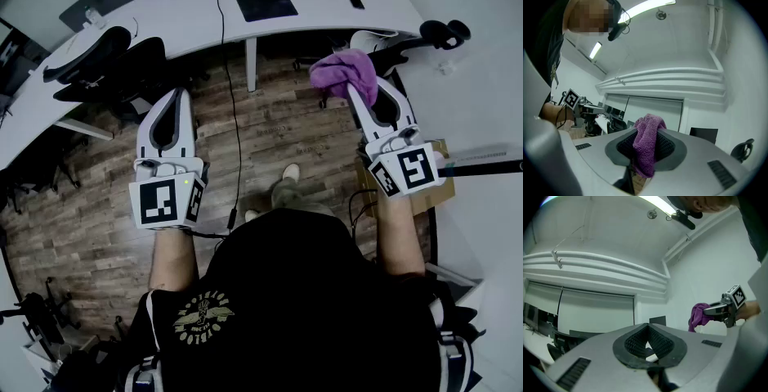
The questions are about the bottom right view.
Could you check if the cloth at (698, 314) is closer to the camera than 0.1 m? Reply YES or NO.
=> NO
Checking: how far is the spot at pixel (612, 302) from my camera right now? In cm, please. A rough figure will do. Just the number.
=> 124
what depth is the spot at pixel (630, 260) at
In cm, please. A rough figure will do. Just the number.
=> 163
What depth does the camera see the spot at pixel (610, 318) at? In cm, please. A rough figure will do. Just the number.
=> 112
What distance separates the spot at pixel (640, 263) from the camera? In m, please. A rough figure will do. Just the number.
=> 1.77
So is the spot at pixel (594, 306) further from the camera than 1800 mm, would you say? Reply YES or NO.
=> NO
